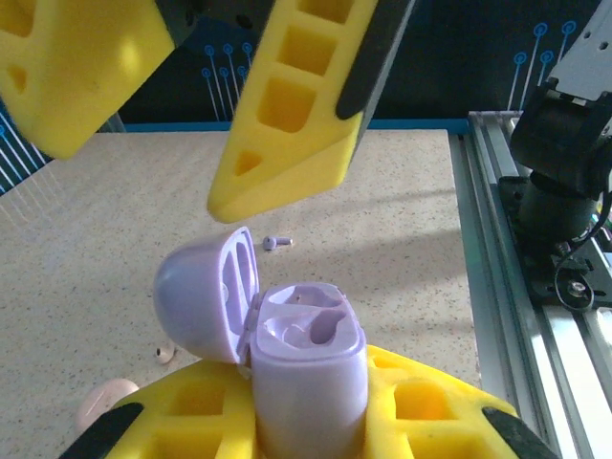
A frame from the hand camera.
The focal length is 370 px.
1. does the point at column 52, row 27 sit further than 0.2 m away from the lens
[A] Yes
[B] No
[B] No
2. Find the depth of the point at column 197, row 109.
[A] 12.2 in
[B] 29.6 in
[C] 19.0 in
[B] 29.6 in
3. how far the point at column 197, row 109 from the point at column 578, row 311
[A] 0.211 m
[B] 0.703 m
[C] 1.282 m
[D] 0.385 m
[B] 0.703 m
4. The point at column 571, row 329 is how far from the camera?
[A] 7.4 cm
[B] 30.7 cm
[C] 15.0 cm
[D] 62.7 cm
[B] 30.7 cm
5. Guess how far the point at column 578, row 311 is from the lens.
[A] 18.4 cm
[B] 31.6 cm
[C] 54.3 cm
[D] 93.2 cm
[B] 31.6 cm
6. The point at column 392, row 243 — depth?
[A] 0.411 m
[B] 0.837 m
[A] 0.411 m
